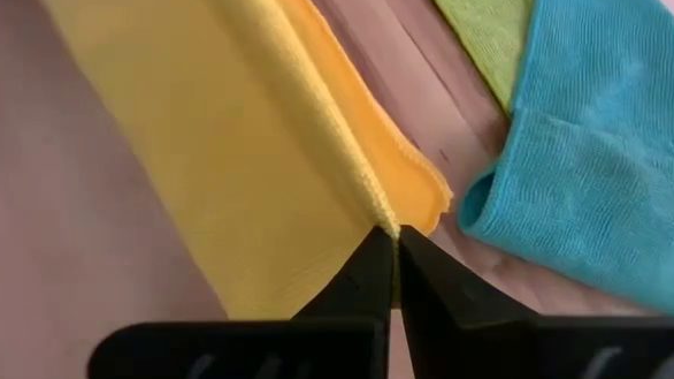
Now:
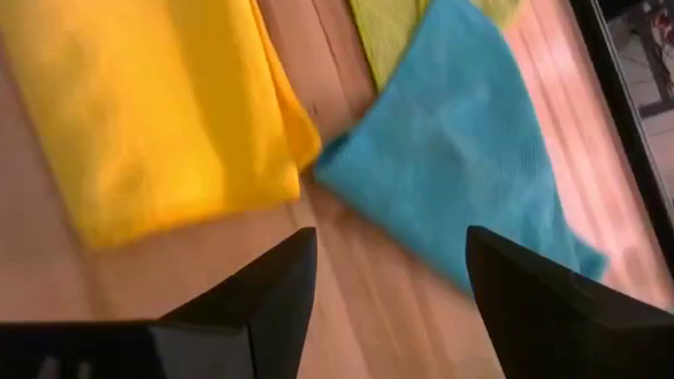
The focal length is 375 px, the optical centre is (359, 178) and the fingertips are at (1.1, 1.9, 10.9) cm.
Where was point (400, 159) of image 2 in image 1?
[555, 190]
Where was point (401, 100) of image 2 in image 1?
[537, 116]
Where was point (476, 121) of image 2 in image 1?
[634, 108]
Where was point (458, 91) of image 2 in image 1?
[600, 77]
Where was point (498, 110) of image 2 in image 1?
[659, 81]
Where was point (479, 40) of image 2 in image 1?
[609, 0]
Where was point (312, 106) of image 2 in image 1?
[440, 154]
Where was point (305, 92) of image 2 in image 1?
[427, 140]
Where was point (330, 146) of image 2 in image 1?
[474, 199]
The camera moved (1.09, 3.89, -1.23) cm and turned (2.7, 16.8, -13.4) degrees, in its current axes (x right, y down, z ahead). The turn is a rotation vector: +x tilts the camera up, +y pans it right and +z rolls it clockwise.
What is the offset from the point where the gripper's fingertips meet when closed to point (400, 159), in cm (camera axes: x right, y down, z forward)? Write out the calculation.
Match in image 1: (555, 190)
Lens distortion: small
Without the rotation = (555, 190) rotated by (-2.7, -16.8, 13.4) degrees = (423, 235)
Disparity in y = 235 - 159 = 76 px
Pixels from centre = 235 - 178 = 57 px
Depth = (focal length * move down - pixels from centre * move ahead) / disparity = (375 * 3.89 - 57 * (-1.23)) / 76 = (1458.75 - (-70.11)) / 76 = 1528.86 / 76 = 20.1 cm
Right of the camera = (x - centre x) * depth / focal length = (400 - 359) * 20.1 / 375 = 2.2 cm
Down from the camera = (y - centre y) * depth / focal length = (159 - 178) * 20.1 / 375 = -1.0 cm
Offset = (right, down, depth) - fingertips = (2.2, -1.0, 20.1) - (1.1, 1.9, 10.9) = (1.1, -2.9, 9.2) cm
Would closing now pinch that exact spot? no
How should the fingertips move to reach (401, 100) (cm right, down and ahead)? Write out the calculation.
Match in image 1: (537, 116)
Lens distortion: small
Without the rotation = (537, 116) rotated by (-2.7, -16.8, 13.4) degrees = (422, 165)
Disparity in y = 165 - 100 = 65 px
Pixels from centre = 165 - 178 = -13 px
Depth = (focal length * move down - pixels from centre * move ahead) / disparity = (375 * 3.89 - (-13) * (-1.23)) / 65 = (1458.75 - 15.99) / 65 = 1442.76 / 65 = 22.2 cm
Right of the camera = (x - centre x) * depth / focal length = (401 - 359) * 22.2 / 375 = 2.5 cm
Down from the camera = (y - centre y) * depth / focal length = (100 - 178) * 22.2 / 375 = -4.6 cm
Offset = (right, down, depth) - fingertips = (2.5, -4.6, 22.2) - (1.1, 1.9, 10.9) = (1.4, -6.5, 11.3) cm
Would closing now pinch that exact spot? no
